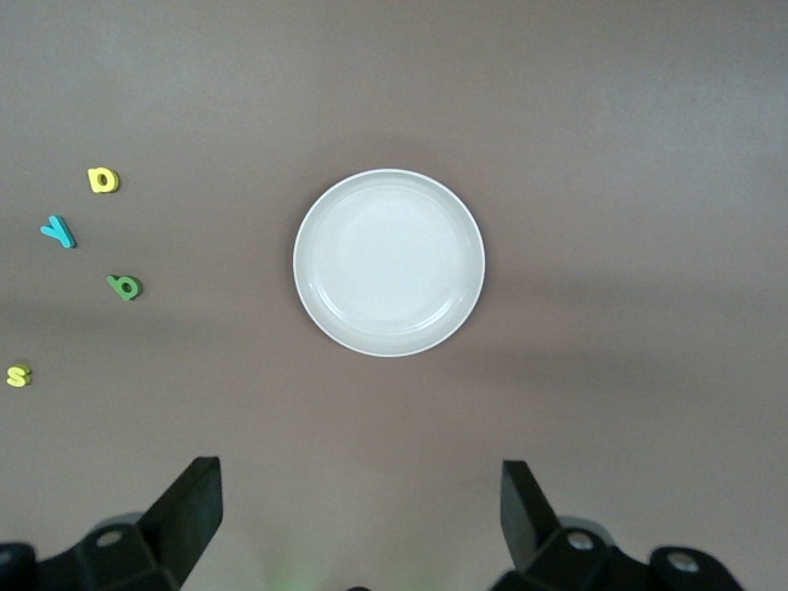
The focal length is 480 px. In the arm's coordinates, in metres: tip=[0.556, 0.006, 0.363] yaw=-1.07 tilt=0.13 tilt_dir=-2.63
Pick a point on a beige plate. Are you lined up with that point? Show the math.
Beige plate: pixel (390, 261)
Spot straight below the gripper: (382, 269)
Gap right in the image: about 0.009 m
Gap up in the image: about 0.009 m
Image right, in the arm's axes = (cos(yaw), sin(yaw)) = (cos(-1.07), sin(-1.07)) = (0.480, -0.877)
Image up, in the arm's axes = (-sin(yaw), cos(yaw)) = (0.877, 0.480)
Move = gap right * image right + gap up * image up = 0.009 * (0.480, -0.877) + 0.009 * (0.877, 0.480) = (0.012, -0.004) m
Target = tip + move = (0.556, 0.006) + (0.012, -0.004) = (0.568, 0.002) m
Length of the move = sqrt(0.012^2 + (-0.004)^2) = 0.013 m
Lined up (within 0.02 m)? 0.013 < 0.02, so yes
